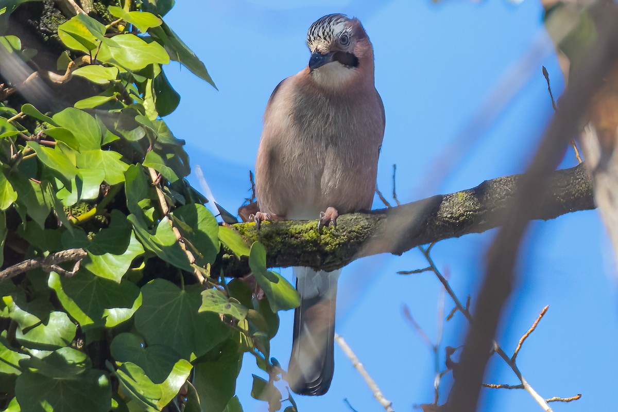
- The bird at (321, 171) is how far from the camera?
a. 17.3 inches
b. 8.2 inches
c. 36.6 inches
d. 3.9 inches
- c
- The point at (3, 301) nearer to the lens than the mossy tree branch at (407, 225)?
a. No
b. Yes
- b
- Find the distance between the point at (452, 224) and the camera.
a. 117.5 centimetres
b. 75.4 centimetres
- b
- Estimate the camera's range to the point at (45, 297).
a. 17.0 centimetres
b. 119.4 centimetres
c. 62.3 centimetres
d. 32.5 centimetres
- c
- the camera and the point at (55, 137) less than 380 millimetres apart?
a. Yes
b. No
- b
